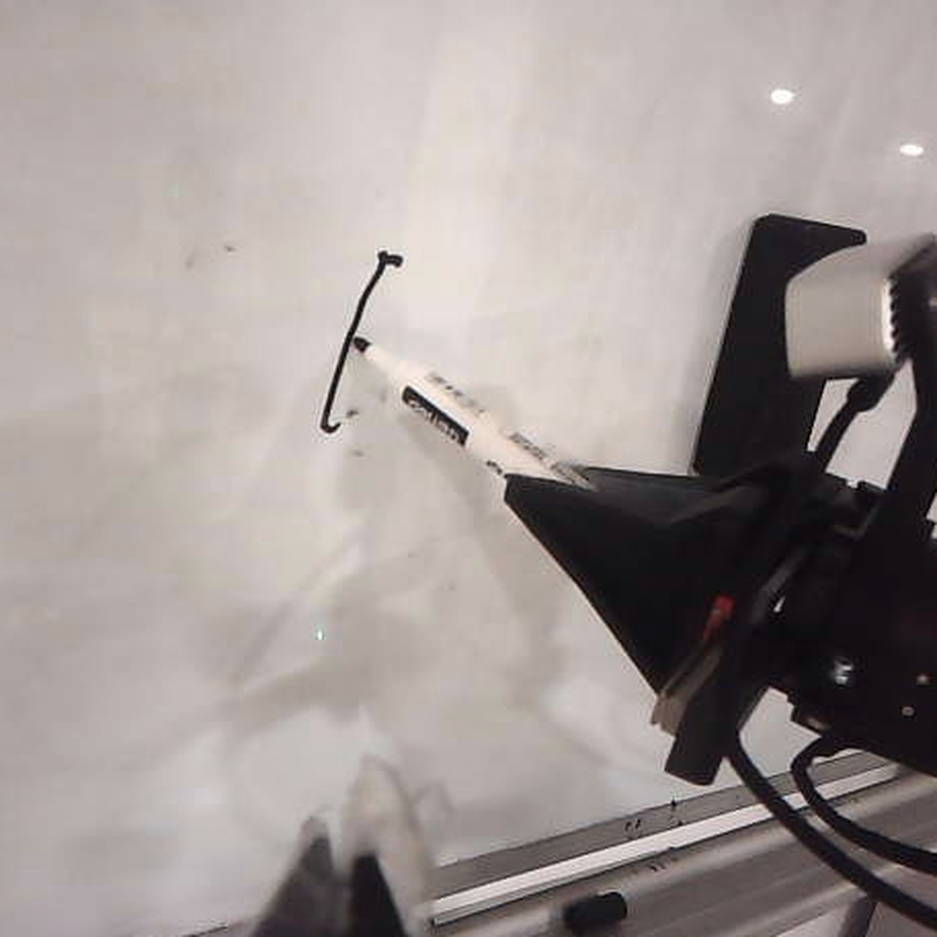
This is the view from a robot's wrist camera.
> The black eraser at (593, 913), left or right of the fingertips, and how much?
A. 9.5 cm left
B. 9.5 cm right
B
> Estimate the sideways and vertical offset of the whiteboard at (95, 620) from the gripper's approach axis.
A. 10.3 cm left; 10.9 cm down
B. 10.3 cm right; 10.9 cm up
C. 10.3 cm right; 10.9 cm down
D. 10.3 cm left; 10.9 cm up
A
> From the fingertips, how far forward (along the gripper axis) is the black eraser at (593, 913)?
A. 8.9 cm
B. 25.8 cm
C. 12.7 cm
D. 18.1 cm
B
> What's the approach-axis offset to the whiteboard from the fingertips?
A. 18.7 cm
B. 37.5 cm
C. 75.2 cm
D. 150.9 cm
A
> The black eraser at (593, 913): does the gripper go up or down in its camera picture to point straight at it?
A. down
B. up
A
